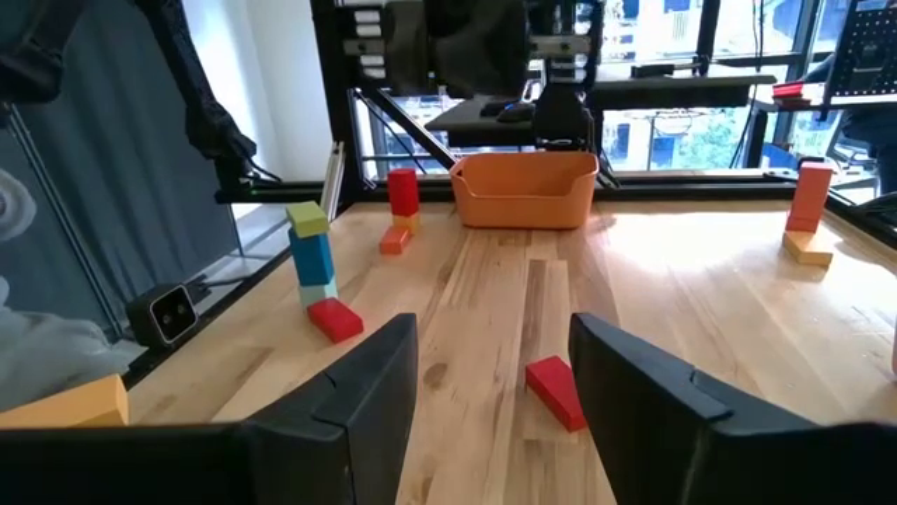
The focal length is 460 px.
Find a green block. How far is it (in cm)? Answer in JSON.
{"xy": [306, 216], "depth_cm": 42.2}
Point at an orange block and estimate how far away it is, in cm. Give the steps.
Pixel: (815, 176)
Edges: (801, 231), (818, 163)
Span in the image = √((818 − 801)² + (231 − 163)²) = 70 px
True span ≈ 8.0 cm
Depth = focal length × true span ÷ span in the image = 460 × 8.0 ÷ 70 = 52.6 cm
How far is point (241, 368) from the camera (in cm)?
39.4
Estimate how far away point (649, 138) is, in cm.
339.4
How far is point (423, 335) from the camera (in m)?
0.421
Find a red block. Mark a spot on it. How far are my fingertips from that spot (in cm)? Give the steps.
Where the fingertips would meet: at (502, 331), depth ≈ 10.9 cm
Red block: at (338, 321), depth ≈ 42.4 cm
Forward = object depth − fingertip depth = 42.4 − 10.9 = 31.5 cm
Right of the fingertips ≈ -12.2 cm
Down from the fingertips ≈ 4.5 cm
Total distance = √(forward² + right² + down²) = √(31.5² + (-12.2)² + 4.5²) = 34.1 cm
